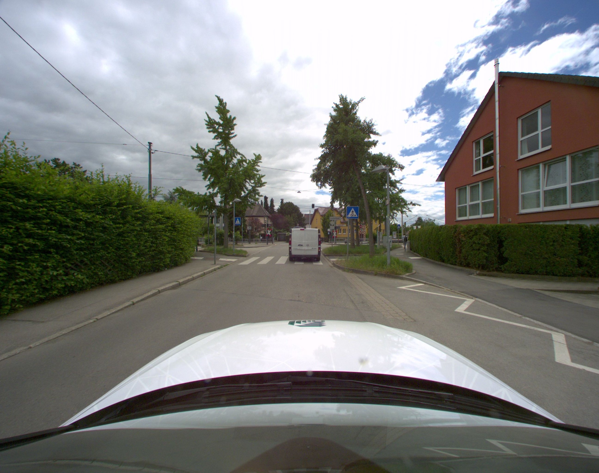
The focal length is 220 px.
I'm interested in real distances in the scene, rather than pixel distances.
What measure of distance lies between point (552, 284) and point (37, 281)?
1354 centimetres

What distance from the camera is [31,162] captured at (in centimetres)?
506

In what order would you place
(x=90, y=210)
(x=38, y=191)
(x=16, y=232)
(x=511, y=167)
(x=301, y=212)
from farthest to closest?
(x=301, y=212) → (x=511, y=167) → (x=90, y=210) → (x=38, y=191) → (x=16, y=232)

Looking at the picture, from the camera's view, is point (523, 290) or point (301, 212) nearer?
point (523, 290)

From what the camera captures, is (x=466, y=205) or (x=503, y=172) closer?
(x=503, y=172)

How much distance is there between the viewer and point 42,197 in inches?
194

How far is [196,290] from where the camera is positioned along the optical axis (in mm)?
6445

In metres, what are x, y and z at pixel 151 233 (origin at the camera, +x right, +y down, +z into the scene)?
(-5.69, -0.05, 8.38)

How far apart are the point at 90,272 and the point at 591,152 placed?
1784cm

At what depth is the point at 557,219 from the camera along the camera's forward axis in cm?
967

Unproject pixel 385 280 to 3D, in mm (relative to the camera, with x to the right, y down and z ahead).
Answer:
(2704, 1496, 7419)

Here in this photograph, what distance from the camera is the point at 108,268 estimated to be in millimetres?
6753

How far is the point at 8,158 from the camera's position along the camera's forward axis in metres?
4.46

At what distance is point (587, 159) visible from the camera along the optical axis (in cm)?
901

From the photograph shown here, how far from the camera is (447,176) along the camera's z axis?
53.8 feet

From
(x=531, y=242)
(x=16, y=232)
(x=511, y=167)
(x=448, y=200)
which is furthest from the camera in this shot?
(x=448, y=200)

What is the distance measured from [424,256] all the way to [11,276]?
52.0ft

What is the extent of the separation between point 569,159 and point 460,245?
573 centimetres

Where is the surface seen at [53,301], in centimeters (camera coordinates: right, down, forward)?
(-570, 150, 510)

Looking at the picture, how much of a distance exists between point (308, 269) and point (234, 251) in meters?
8.62

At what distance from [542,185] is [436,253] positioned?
5.47 m

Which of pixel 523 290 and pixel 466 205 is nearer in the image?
pixel 523 290

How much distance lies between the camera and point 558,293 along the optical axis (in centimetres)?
614
